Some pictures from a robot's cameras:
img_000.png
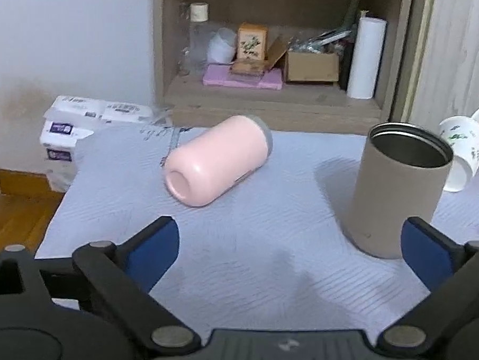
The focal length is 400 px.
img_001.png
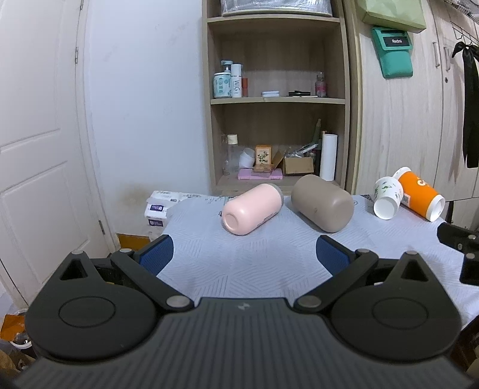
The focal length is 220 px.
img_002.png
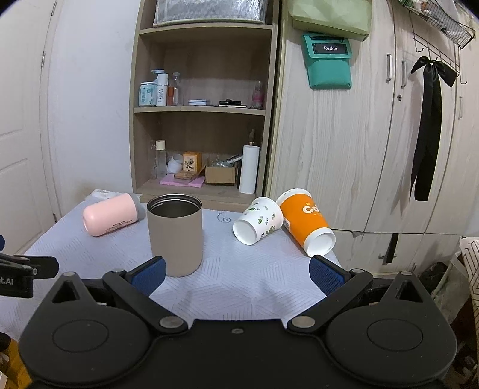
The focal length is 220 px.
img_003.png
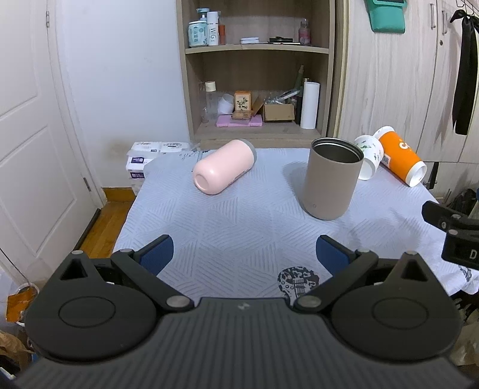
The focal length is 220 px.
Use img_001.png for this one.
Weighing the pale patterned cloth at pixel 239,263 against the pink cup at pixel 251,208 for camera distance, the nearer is the pale patterned cloth.
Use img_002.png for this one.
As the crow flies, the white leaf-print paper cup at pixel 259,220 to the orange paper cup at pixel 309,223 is 3 in.
